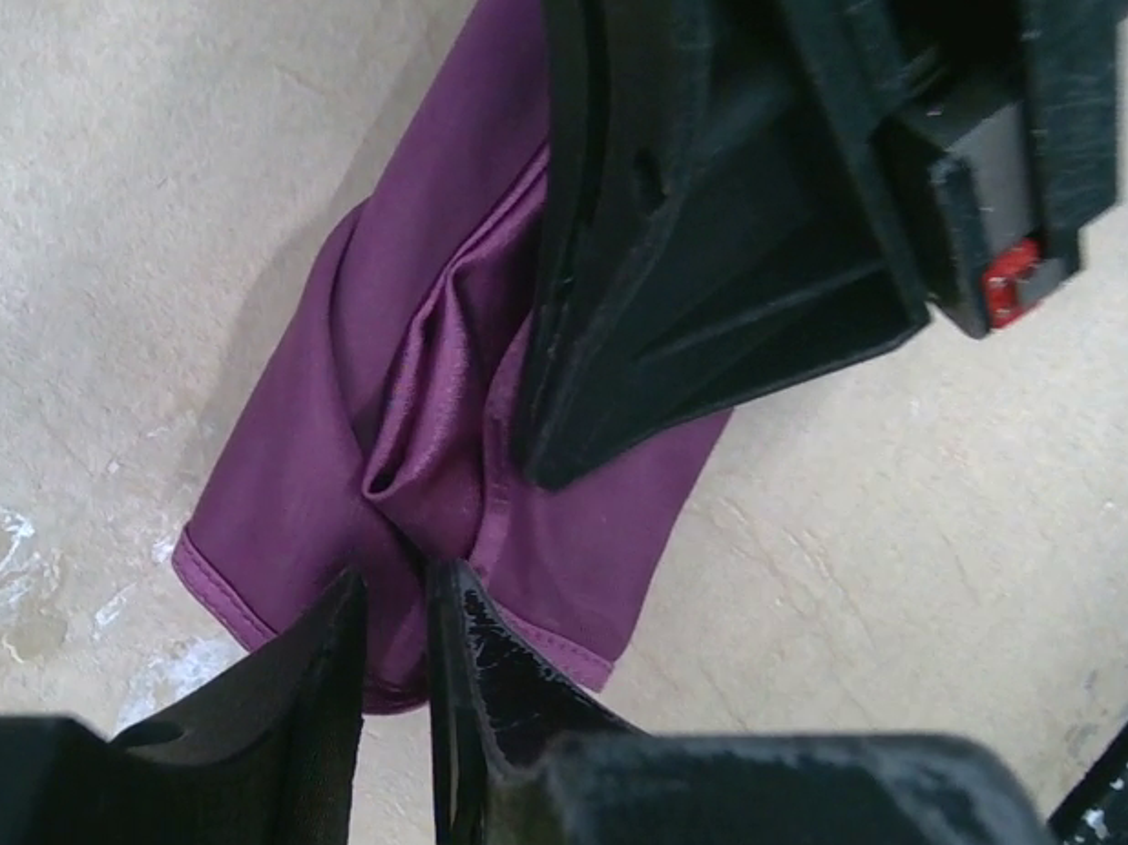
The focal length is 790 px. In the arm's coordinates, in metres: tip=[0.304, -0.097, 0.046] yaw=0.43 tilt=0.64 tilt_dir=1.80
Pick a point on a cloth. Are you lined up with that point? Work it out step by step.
Cloth: pixel (365, 479)
Where the gripper would land if it went straight down: (396, 534)
Offset right in the image ≈ -0.006 m
Offset up in the image ≈ 0.013 m
Image right, in the arm's axes = (cos(yaw), sin(yaw)) = (cos(0.43), sin(0.43)) = (0.909, 0.417)
Image up, in the arm's axes = (-sin(yaw), cos(yaw)) = (-0.417, 0.909)
Move = offset right × image right + offset up × image up = -0.006 × (0.909, 0.417) + 0.013 × (-0.417, 0.909) = (-0.011, 0.009) m
New position = tip + move = (0.304, -0.097) + (-0.011, 0.009) = (0.293, -0.088) m
Length of the move = √((-0.011)² + 0.009²) = 0.014 m
Lined up (within 0.02 m)? 0.014 < 0.02, so yes
